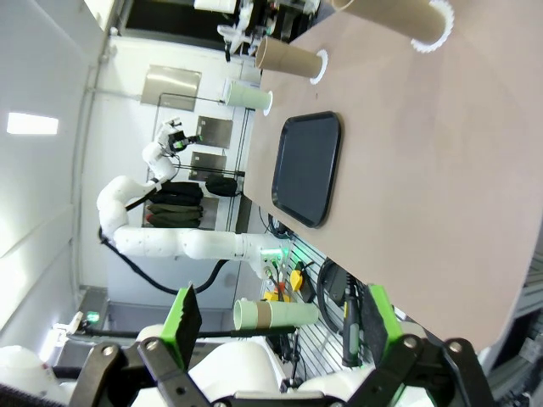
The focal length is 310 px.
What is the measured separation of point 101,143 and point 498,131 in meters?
4.828

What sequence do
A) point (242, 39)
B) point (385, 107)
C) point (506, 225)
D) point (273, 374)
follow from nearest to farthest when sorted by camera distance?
1. point (506, 225)
2. point (273, 374)
3. point (385, 107)
4. point (242, 39)

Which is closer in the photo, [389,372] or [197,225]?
[389,372]

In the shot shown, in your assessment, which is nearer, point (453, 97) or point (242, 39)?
point (453, 97)

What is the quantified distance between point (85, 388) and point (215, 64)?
4876mm

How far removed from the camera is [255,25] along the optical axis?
9.625 ft

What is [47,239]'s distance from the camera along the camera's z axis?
3.027m

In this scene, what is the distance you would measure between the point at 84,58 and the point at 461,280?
475.1 centimetres

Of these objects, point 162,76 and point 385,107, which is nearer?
point 385,107

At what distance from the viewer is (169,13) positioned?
13.056 feet

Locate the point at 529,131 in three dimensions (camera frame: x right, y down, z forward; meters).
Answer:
(0.275, -0.086, 0.233)

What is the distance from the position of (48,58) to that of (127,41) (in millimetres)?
1753

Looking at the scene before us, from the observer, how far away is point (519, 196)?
9.77 inches

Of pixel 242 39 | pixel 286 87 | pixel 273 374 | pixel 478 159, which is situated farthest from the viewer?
pixel 242 39

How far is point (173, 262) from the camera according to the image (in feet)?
13.680

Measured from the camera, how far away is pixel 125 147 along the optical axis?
417.2 cm

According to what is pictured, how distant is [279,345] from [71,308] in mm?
4201

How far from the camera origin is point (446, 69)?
34.6cm

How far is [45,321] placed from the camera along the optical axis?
110.76 inches

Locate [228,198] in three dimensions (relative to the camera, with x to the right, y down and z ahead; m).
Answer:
(-0.669, -0.193, 4.643)

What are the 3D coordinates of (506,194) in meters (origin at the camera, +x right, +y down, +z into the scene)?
(0.258, -0.019, 0.264)

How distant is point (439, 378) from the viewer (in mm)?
82

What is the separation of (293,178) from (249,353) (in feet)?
1.640
